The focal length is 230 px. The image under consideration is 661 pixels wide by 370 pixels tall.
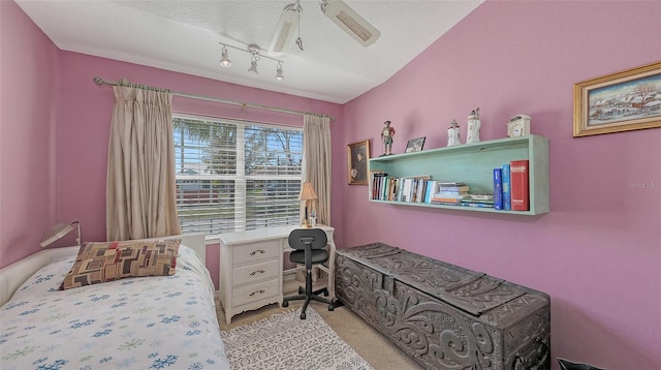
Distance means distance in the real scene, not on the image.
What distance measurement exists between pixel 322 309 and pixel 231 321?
867 millimetres

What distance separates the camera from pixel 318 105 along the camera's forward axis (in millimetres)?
3268

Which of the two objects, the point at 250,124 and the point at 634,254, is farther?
the point at 250,124

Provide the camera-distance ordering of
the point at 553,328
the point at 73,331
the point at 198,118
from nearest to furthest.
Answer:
the point at 73,331
the point at 553,328
the point at 198,118

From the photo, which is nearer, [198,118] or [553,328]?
[553,328]

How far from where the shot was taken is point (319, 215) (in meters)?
3.14

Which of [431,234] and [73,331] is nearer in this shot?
[73,331]

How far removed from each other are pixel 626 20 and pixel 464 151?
1.00 metres

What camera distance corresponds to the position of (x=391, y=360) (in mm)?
1734

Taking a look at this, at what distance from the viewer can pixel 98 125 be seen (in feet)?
6.88

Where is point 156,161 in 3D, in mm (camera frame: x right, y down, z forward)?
(-1623, -217, 2191)

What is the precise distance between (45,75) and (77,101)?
258 millimetres

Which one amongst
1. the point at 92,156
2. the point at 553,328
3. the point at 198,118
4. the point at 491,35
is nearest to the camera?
the point at 553,328

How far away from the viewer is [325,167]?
3.18 m

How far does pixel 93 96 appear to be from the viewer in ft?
6.81

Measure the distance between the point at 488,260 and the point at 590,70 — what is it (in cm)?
134

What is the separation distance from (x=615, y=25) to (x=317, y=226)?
2747 millimetres

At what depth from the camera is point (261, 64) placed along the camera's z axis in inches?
92.1

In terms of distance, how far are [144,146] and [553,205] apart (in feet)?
10.6

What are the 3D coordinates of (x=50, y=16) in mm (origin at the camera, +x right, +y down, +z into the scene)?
(-1935, -1165, 1621)

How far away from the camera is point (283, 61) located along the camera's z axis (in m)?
2.28

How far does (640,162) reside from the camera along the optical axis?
1186mm

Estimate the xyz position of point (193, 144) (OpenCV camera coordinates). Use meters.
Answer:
(-1.49, -0.44, 2.55)
